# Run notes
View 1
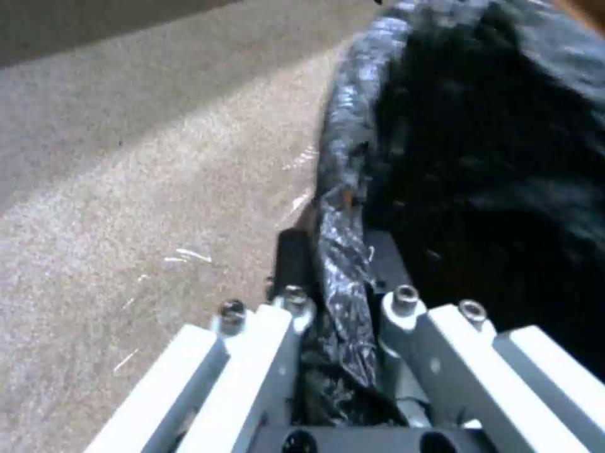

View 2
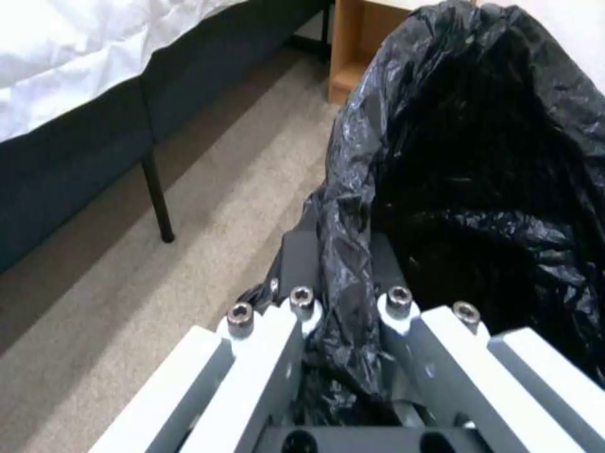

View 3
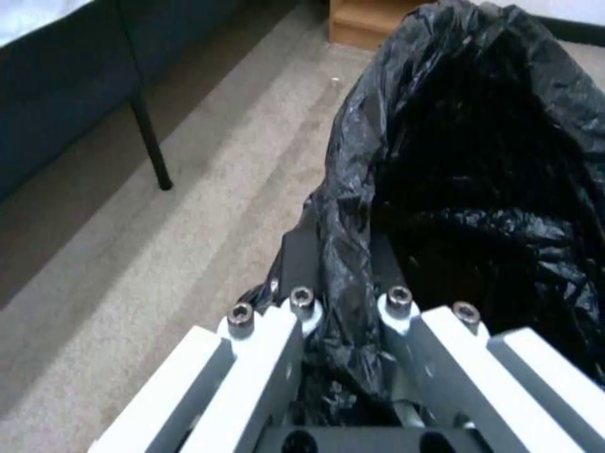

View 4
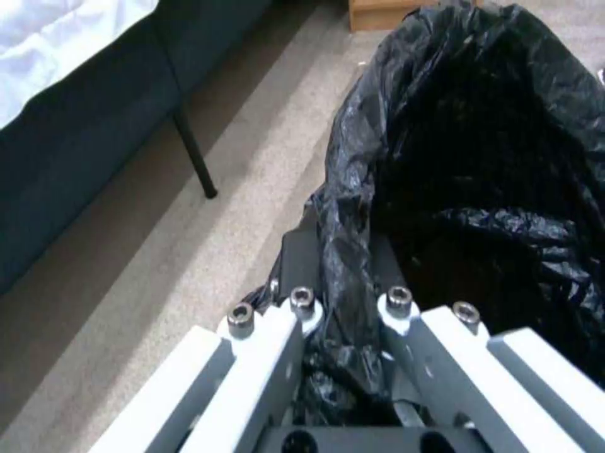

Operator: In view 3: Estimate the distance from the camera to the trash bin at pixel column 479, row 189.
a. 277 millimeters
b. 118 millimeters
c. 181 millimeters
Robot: c
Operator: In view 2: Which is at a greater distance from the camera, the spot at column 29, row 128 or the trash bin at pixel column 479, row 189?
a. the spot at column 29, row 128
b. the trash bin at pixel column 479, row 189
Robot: a
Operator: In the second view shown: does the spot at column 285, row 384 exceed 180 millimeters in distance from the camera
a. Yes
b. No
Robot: b
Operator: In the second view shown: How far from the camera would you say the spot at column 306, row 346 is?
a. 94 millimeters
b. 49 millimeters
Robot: a
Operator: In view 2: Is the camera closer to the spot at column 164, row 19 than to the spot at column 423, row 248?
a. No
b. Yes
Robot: a
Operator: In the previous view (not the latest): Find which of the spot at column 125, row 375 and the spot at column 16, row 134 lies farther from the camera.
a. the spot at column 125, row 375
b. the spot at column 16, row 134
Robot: a
